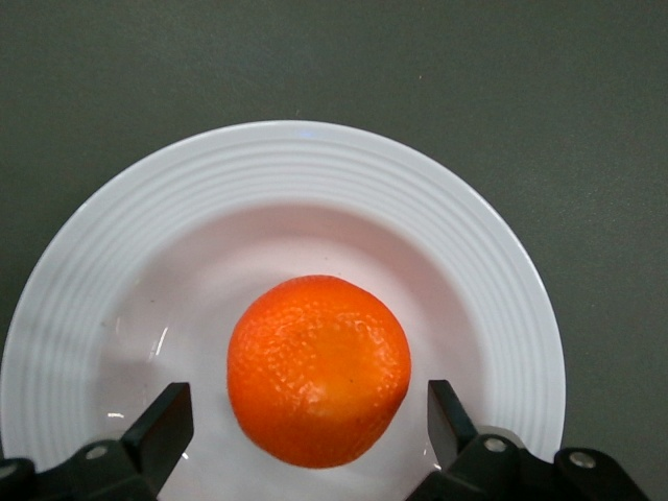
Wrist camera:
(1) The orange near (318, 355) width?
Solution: 6.1 centimetres
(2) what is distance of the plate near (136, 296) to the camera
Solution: 16.4 centimetres
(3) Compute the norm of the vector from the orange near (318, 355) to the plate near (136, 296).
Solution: 8.6 centimetres
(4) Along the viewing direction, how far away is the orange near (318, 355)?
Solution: 12.7 centimetres
